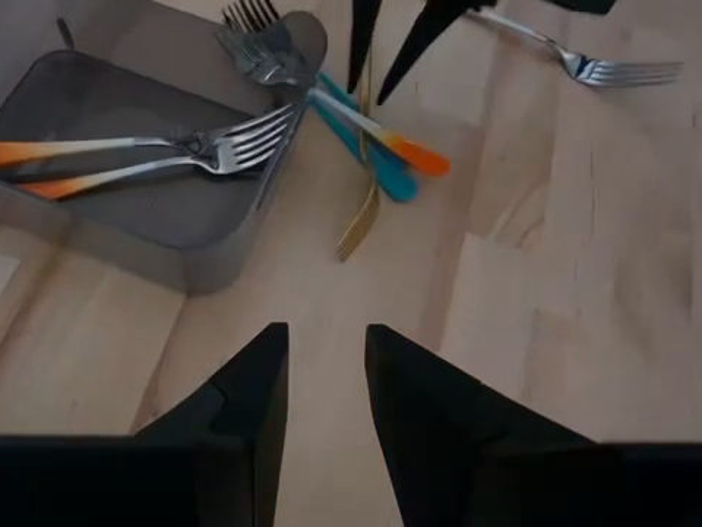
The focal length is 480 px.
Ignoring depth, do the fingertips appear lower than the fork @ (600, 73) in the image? Yes
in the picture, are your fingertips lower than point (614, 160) Yes
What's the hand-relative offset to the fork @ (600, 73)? Right 21.4cm, up 7.2cm, forward 27.2cm
